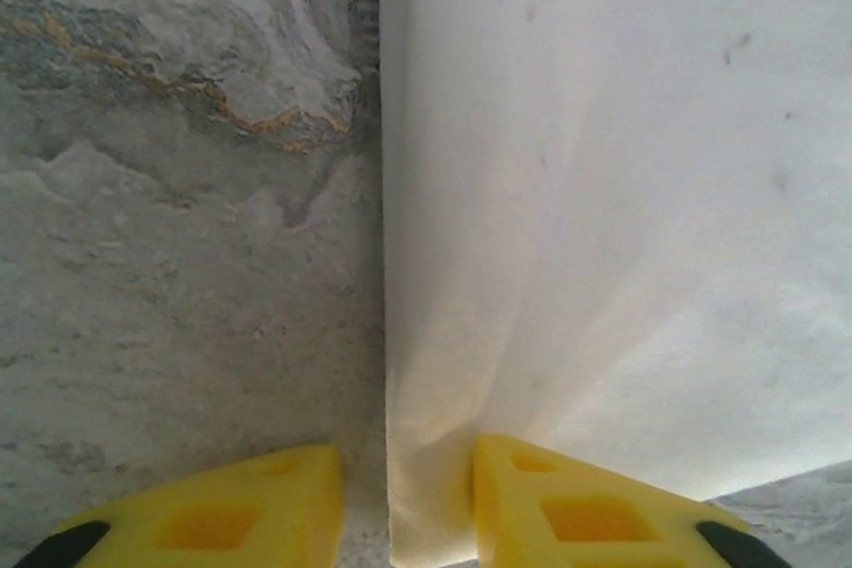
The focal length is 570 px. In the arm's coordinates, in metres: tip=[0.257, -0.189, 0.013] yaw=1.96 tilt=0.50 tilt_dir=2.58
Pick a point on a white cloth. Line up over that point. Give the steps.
White cloth: at (616, 79)
Spot straight below the gripper: (401, 466)
Error right in the image: about 0.037 m
Error up in the image: about 0.062 m
Image right, in the arm's axes = (cos(yaw), sin(yaw)) = (cos(1.96), sin(1.96)) = (-0.379, 0.925)
Image up, in the arm's axes = (-sin(yaw), cos(yaw)) = (-0.925, -0.379)
Move = error right * image right + error up * image up = 0.037 * (-0.379, 0.925) + 0.062 * (-0.925, -0.379) = (-0.071, 0.011) m
Goal = tip + move = (0.257, -0.189) + (-0.071, 0.011) = (0.186, -0.178) m
Length of the move = sqrt((-0.071)^2 + 0.011^2) = 0.072 m
Lined up before moving (within 0.02 m)? 0.072 >= 0.02, so no
